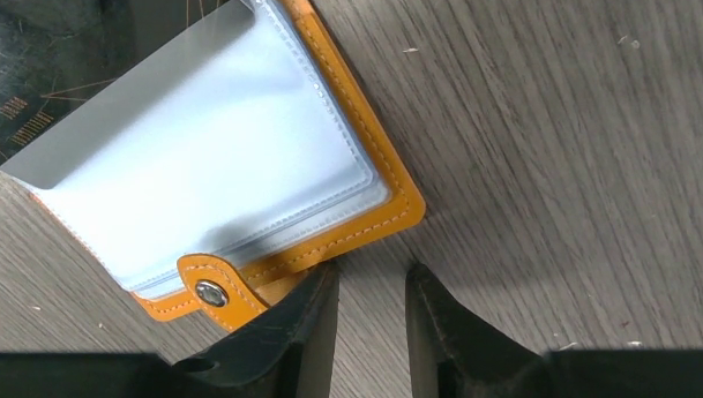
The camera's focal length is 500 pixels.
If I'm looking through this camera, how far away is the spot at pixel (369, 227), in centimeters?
About 13.2 centimeters
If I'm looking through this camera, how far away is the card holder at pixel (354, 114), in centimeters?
About 11.9 centimeters
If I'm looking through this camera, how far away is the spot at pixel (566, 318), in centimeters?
About 14.7 centimeters
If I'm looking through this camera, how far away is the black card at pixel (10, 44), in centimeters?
About 10.6 centimeters
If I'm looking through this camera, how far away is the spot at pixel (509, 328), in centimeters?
About 15.3 centimeters
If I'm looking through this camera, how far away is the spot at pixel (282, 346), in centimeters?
About 8.3 centimeters
